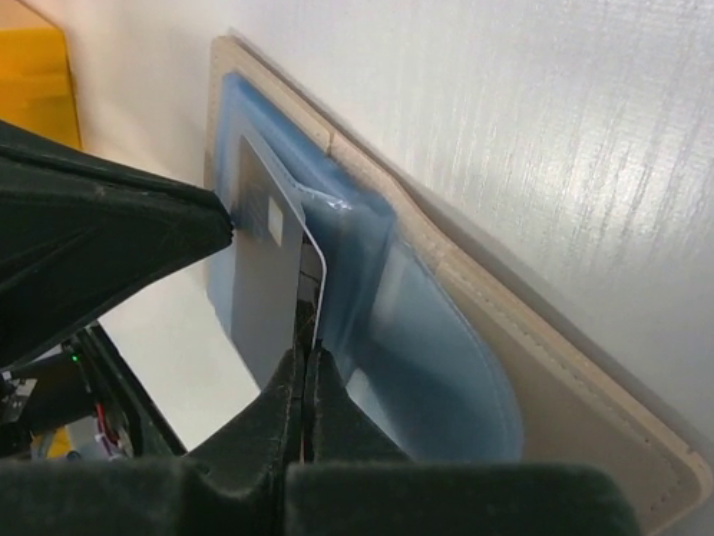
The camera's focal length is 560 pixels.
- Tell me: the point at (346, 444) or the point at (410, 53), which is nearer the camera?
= point at (346, 444)
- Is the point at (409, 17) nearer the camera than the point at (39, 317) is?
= yes
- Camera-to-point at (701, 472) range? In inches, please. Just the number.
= 3.5
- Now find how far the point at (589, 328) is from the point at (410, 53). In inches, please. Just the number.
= 2.5
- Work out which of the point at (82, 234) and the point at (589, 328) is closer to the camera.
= point at (589, 328)
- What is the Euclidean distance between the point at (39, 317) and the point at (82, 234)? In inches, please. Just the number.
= 1.3
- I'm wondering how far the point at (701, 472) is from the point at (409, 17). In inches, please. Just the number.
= 3.8
